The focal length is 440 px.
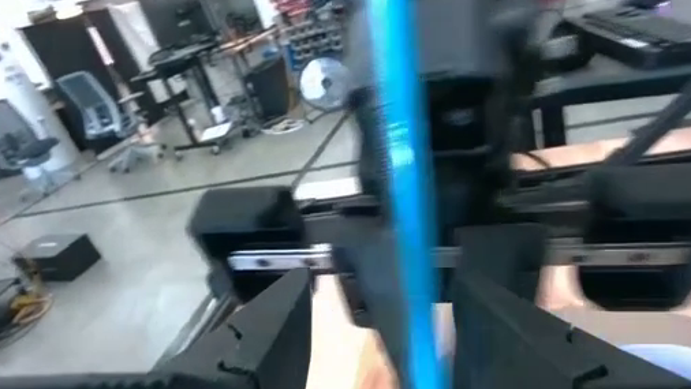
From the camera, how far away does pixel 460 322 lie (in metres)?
0.098

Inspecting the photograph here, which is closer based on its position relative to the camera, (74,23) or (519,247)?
(519,247)

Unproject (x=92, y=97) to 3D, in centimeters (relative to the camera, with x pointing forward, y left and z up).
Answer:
(473.4, 270.4, 103.1)

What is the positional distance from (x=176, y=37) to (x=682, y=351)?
4958mm

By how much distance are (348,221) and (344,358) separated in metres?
0.370

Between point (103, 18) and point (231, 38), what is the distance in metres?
1.396

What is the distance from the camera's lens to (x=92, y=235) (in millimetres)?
3494

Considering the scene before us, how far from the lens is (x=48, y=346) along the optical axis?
2.298 meters

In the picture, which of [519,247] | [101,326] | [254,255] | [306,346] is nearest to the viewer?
[306,346]

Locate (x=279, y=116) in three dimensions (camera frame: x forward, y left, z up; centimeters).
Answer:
(465.4, 69.2, 80.7)

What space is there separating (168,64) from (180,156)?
0.932 metres

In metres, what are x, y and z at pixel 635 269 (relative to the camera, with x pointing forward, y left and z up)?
(0.162, -0.108, -0.028)

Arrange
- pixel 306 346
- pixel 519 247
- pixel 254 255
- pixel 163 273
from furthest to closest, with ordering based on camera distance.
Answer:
pixel 163 273
pixel 254 255
pixel 519 247
pixel 306 346

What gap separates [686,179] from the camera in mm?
136

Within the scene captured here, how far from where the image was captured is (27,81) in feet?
16.168

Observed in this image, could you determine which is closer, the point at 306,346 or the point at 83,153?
the point at 306,346

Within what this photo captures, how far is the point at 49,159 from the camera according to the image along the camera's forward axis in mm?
5046

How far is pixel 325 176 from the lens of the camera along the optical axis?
314.9 centimetres

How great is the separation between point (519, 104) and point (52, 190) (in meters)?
5.949

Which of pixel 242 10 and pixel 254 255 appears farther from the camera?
pixel 242 10

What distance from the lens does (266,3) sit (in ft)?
15.532

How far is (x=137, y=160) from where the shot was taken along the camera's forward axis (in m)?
5.108

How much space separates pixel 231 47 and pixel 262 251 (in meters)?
4.896
